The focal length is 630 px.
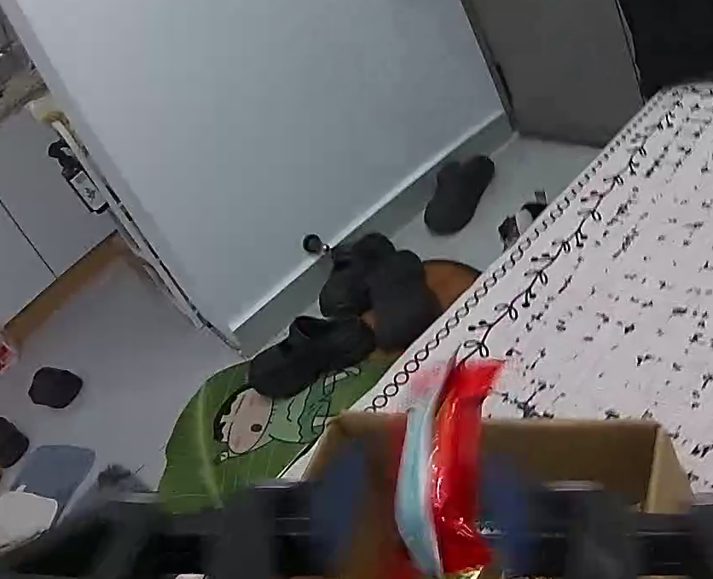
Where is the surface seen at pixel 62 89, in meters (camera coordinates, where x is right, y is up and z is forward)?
(-0.559, 0.373, 1.069)

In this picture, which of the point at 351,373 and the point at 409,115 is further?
the point at 409,115

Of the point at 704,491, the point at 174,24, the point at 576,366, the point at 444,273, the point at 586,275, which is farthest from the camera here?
the point at 444,273

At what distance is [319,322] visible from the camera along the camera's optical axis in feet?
3.88

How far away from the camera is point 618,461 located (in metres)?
0.21

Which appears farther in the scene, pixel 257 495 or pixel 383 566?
pixel 383 566

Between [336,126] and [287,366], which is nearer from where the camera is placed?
[287,366]

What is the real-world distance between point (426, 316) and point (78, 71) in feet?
2.60

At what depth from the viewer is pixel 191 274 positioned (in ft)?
4.18

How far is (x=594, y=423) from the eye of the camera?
20.8 cm

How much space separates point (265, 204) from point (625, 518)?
1269mm

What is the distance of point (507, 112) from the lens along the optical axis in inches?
61.84

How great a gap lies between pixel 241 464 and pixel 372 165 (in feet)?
2.34

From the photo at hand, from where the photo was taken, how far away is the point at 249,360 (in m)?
1.33

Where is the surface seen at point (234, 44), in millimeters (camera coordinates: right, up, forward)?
(-248, 482, 1184)

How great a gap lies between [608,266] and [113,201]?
4.057 feet

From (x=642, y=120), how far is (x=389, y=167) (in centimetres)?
97.0

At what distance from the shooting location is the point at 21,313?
216.2cm

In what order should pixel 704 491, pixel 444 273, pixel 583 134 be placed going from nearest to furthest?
1. pixel 704 491
2. pixel 444 273
3. pixel 583 134

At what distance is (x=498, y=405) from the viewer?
0.35 metres

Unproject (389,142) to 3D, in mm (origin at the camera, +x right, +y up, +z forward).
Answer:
(71, 334, 1426)

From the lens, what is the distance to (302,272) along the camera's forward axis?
1.36 meters

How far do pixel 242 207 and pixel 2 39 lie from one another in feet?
5.90
